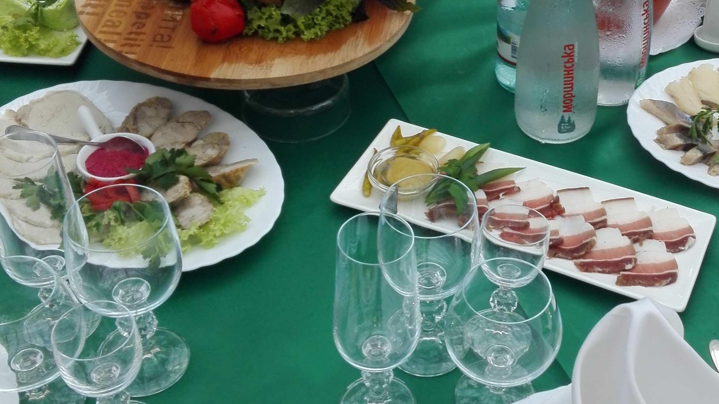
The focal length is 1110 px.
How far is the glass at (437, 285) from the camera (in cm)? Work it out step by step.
Endpoints: (430, 183), (453, 369)
Physical size: about 13.2 cm
Size in pixels = sqrt((453 - 430)^2 + (369 - 183)^2) = 187 px
Distance from the camera = focal length * physical size / size in pixels = 1110 * 13.2 / 187 = 78.4 cm
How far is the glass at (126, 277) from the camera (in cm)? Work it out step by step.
Endpoints: (110, 184), (149, 395)
Physical size: about 14.6 cm
Size in pixels = sqrt((149 - 110)^2 + (395 - 184)^2) = 215 px
Distance from the camera = focal length * physical size / size in pixels = 1110 * 14.6 / 215 = 75.4 cm
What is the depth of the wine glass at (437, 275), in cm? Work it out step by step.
Endpoints: (437, 174), (438, 375)
Physical size: about 14.2 cm
Size in pixels = sqrt((438 - 437)^2 + (375 - 174)^2) = 201 px
Distance from the camera = focal length * physical size / size in pixels = 1110 * 14.2 / 201 = 78.4 cm
